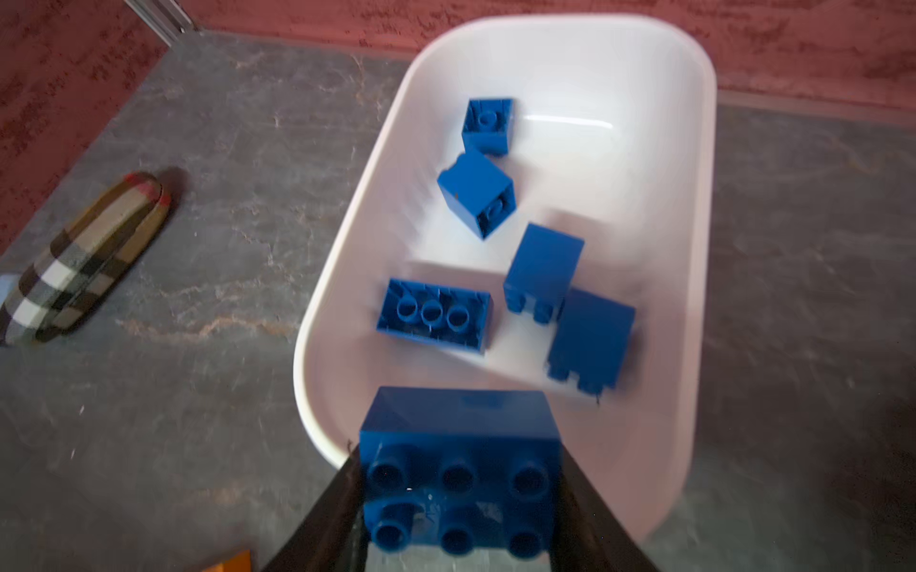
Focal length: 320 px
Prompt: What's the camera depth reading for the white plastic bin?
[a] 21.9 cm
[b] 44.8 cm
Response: [a]

